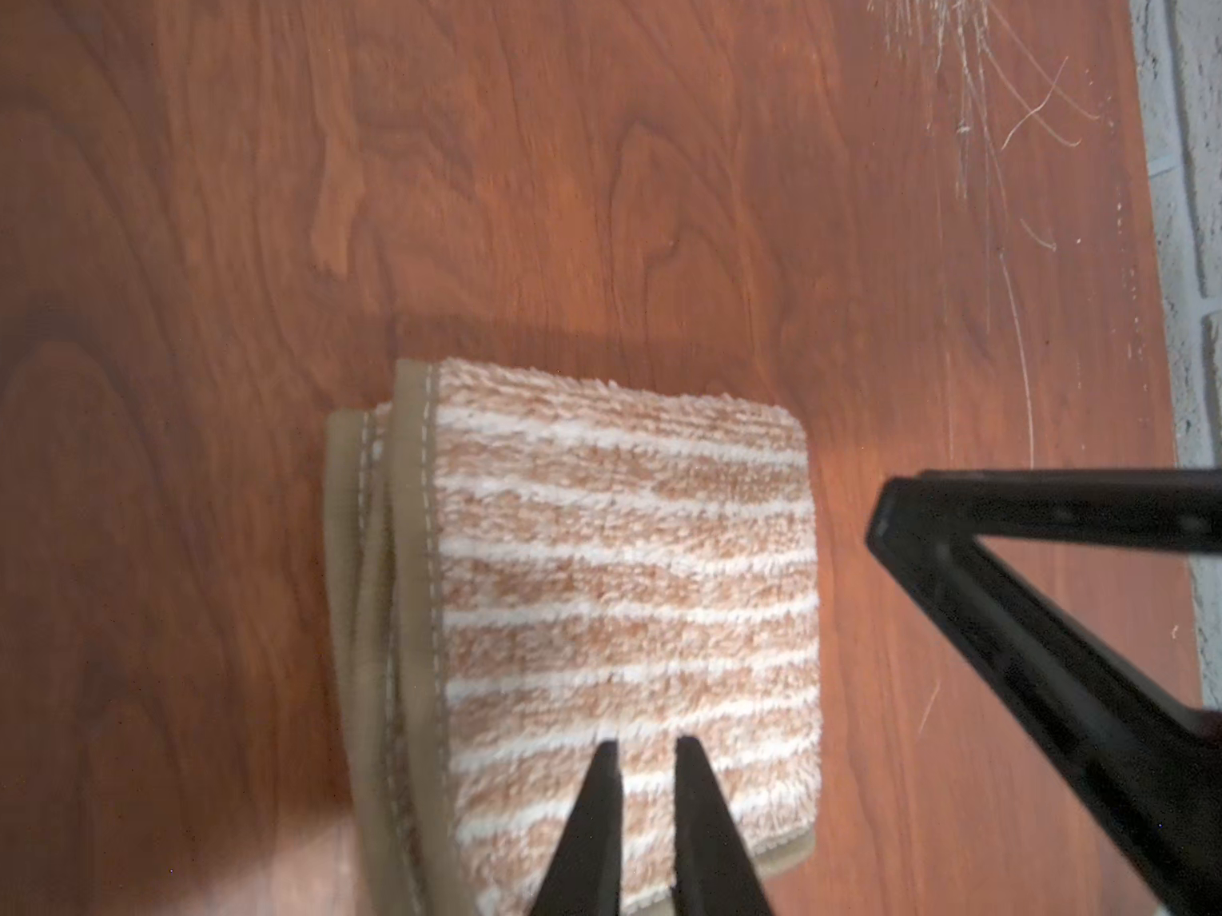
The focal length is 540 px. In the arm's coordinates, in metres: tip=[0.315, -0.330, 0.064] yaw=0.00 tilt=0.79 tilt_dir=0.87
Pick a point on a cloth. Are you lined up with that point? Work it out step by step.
Cloth: pixel (571, 571)
Spot straight below the gripper: (590, 703)
Offset right in the image ≈ -0.004 m
Offset up in the image ≈ 0.027 m
Image right, in the arm's axes = (cos(yaw), sin(yaw)) = (cos(0.00), sin(0.00)) = (1.000, 0.000)
Image up, in the arm's axes = (-sin(yaw), cos(yaw)) = (0.000, 1.000)
Move = offset right × image right + offset up × image up = -0.004 × (1.000, 0.000) + 0.027 × (0.000, 1.000) = (-0.004, 0.027) m
New position = tip + move = (0.315, -0.330) + (-0.004, 0.027) = (0.311, -0.303) m
Length of the move = √((-0.004)² + 0.027²) = 0.027 m
Lined up (within 0.02 m)? 0.027 ≥ 0.02, so no
